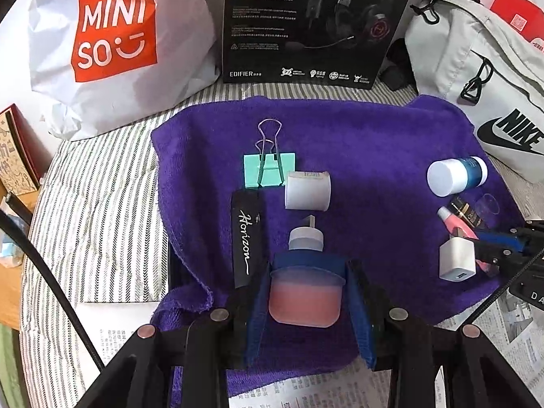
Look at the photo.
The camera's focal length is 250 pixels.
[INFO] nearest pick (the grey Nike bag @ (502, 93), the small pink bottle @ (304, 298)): small pink bottle
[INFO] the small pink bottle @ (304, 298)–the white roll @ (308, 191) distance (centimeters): 8.7
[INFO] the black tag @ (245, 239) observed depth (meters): 0.163
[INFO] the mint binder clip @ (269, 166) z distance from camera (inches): 7.6
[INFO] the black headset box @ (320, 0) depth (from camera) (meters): 0.202
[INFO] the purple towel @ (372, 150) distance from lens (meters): 0.247
